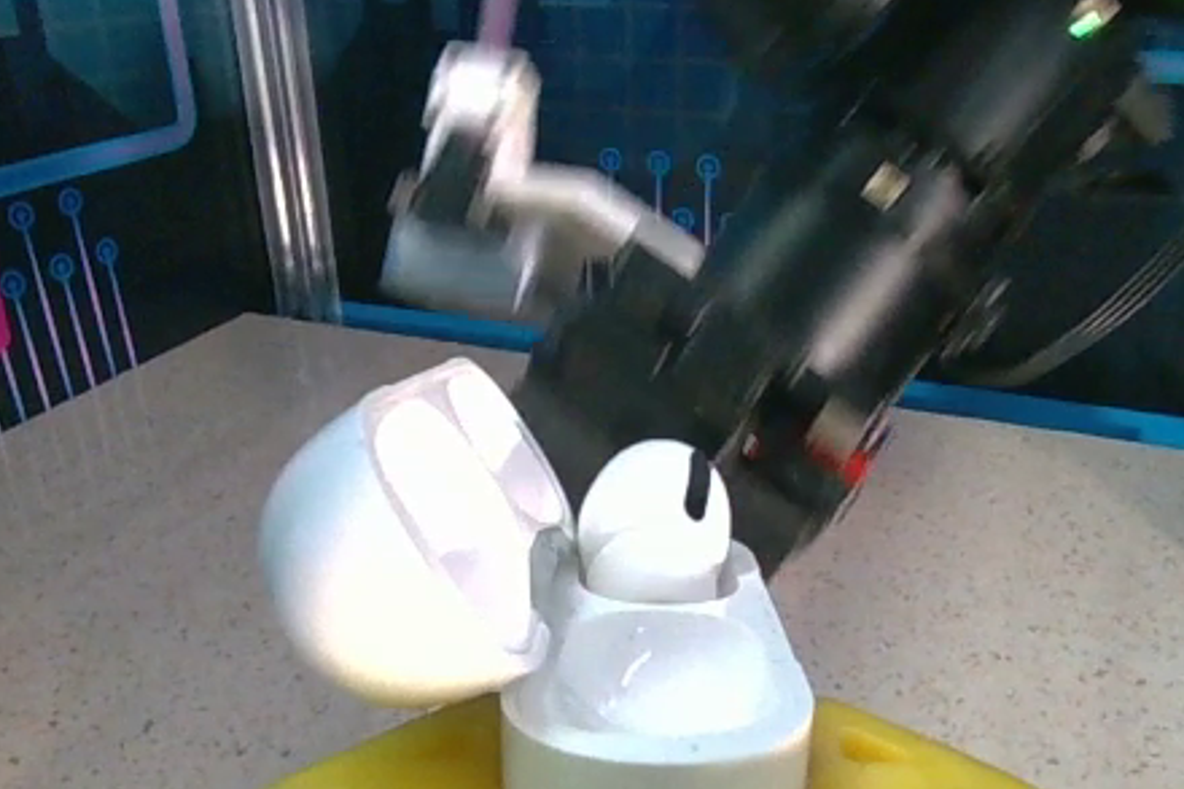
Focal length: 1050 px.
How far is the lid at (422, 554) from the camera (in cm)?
6.4
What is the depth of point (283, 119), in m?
0.809
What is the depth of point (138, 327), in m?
0.741
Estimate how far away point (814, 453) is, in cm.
19.9
